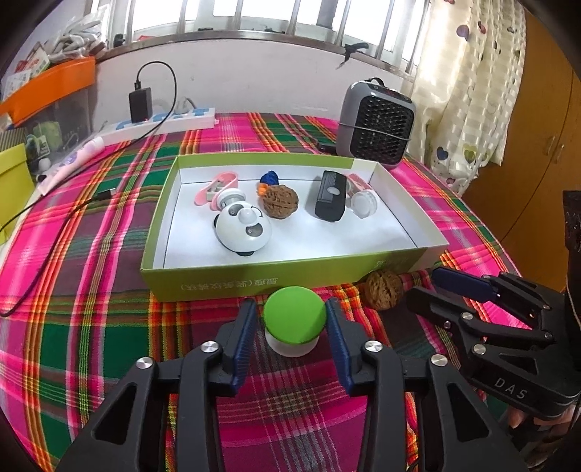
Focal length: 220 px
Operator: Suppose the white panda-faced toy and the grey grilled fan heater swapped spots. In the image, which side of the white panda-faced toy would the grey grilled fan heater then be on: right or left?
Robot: Left
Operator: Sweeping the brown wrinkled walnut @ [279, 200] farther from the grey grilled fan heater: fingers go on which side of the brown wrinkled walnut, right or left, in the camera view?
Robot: Right
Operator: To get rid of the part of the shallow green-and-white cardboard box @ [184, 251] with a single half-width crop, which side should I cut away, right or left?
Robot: Left
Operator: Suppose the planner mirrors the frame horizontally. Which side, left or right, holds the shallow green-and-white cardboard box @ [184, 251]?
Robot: Right
